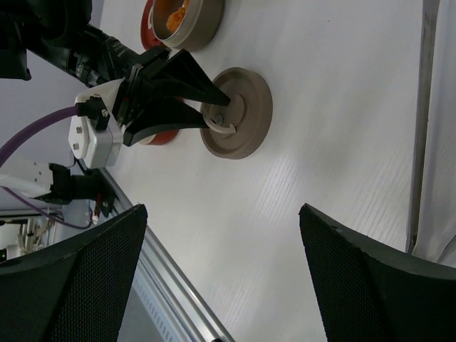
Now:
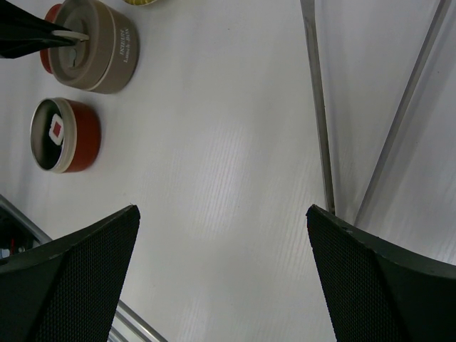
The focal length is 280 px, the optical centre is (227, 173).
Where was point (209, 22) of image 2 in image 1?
[309, 12]
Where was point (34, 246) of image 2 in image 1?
[116, 203]
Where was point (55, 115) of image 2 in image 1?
hidden
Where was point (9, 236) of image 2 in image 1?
[97, 191]
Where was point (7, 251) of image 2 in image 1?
[94, 202]
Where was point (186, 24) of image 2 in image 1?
[283, 13]
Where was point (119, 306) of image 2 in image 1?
[178, 274]
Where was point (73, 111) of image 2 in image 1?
hidden
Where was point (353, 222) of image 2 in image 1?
[437, 254]
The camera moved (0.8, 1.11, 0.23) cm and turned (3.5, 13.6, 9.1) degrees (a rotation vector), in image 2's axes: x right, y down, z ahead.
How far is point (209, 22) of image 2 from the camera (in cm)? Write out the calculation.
In image 1: (309, 12)
Lens distortion: small
Corrected for the turn = (309, 12) rotated by (-3.5, -13.6, -9.1) degrees = (216, 33)
Parallax in y = 33 - 22 = 11 px
Pixels from centre = 33 - 173 = -140 px
Depth = (focal length · move down - pixels from centre · move ahead) / parallax = (280 · 1.11 - (-140) · 0.23) / 11 = (310.8 - (-32.2)) / 11 = 343 / 11 = 31.2 cm
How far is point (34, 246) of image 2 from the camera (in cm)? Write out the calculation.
In image 1: (116, 203)
Lens distortion: small
Corrected for the turn = (116, 203) rotated by (-3.5, -13.6, -9.1) degrees = (37, 251)
Parallax in y = 251 - 246 = 5 px, too small to triangulate
Estimated depth ≈ 56.4 cm
